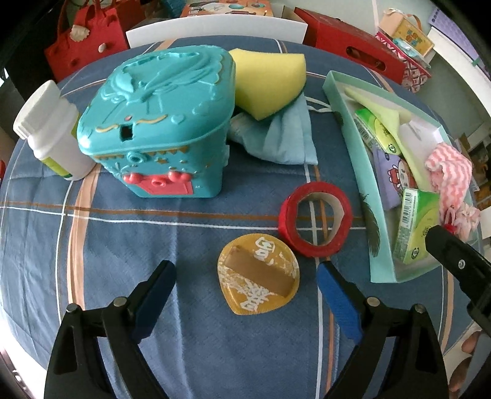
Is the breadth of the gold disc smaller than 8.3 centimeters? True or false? true
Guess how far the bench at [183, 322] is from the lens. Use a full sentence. The camera is separated from the bench by 10.8 centimeters.
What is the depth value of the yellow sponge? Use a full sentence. In camera coordinates, the yellow sponge has a depth of 11.0 centimeters.
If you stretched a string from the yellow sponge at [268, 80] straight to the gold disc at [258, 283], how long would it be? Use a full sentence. From the yellow sponge to the gold disc it is 13.6 centimeters.
